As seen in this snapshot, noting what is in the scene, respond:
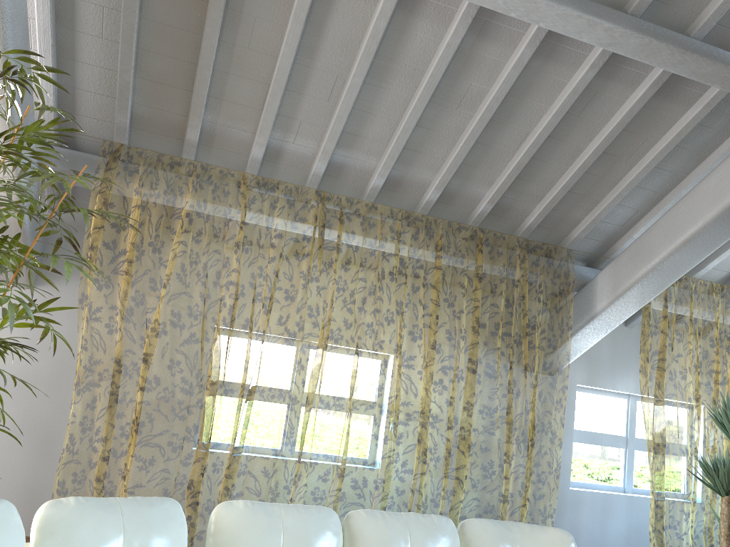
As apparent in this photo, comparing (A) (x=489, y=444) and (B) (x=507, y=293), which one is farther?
(B) (x=507, y=293)

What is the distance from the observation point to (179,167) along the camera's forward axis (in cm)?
1034

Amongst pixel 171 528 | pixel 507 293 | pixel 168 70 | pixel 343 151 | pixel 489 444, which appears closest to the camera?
pixel 171 528

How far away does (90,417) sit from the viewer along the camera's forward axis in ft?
30.8

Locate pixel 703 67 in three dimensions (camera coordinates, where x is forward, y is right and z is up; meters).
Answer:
(3.47, 1.86, 1.13)

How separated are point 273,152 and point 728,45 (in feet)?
9.30

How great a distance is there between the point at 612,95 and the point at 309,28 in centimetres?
192

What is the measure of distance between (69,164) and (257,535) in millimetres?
2913

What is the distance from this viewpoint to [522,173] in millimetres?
4470

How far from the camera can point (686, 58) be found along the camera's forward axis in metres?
3.43

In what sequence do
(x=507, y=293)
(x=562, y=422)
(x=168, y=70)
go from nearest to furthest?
(x=168, y=70) → (x=562, y=422) → (x=507, y=293)

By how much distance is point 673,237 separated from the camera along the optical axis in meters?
4.29

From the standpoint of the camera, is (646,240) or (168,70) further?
(646,240)

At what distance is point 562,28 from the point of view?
3.27 m

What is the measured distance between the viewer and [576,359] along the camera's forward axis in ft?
19.2

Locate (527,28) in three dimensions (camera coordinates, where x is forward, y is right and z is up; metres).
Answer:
(3.55, 0.91, 1.38)

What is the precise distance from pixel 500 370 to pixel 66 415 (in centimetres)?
711

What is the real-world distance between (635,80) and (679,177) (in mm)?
1043

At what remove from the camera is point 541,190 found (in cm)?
461

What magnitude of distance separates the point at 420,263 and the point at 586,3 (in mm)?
7191

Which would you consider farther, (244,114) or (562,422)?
(562,422)

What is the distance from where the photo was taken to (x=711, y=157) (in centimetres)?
435

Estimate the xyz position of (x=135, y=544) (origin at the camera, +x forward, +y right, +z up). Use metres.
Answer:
(1.95, -0.71, -0.83)
